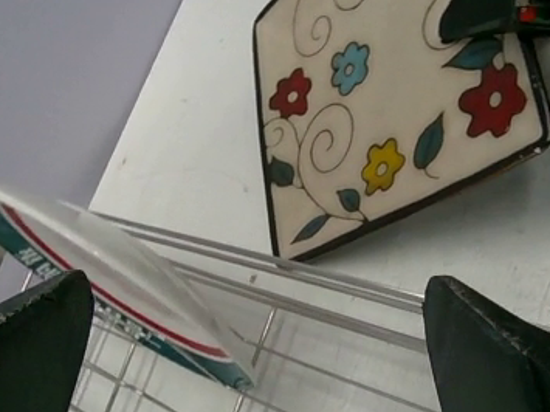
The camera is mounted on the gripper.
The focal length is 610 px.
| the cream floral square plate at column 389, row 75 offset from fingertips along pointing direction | 22 centimeters |
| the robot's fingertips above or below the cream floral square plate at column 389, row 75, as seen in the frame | below |
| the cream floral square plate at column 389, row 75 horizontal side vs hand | right |
